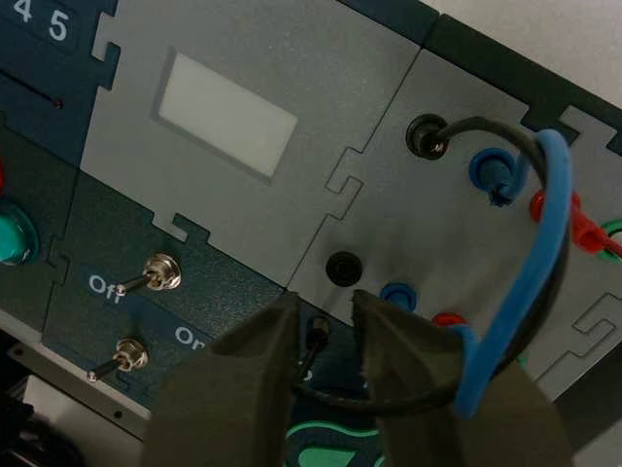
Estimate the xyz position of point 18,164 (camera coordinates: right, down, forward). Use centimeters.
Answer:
(-12.7, -3.0, 17.5)

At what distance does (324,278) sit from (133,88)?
0.10m

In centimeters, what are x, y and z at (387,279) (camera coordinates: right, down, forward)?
(2.8, 1.7, 15.5)

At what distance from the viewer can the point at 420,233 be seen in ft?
0.48

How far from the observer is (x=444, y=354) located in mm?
87

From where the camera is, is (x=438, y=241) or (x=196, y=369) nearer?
(x=196, y=369)

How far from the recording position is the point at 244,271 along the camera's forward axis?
0.554 feet

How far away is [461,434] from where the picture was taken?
6.9 cm

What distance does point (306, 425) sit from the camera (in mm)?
163

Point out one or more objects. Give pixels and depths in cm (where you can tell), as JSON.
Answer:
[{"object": "empty black socket", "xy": [343, 268], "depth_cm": 15.6}, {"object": "blue wire", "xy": [545, 243]}, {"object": "black wire", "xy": [487, 125]}]

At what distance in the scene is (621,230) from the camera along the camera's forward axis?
13.1 cm

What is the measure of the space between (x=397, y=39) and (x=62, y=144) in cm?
13.6

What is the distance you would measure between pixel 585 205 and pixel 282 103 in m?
0.10

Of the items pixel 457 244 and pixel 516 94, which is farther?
pixel 457 244

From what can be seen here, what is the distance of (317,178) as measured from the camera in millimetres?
148

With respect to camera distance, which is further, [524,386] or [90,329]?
[90,329]

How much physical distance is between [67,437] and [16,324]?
0.38 meters

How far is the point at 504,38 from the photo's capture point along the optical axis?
12.1cm
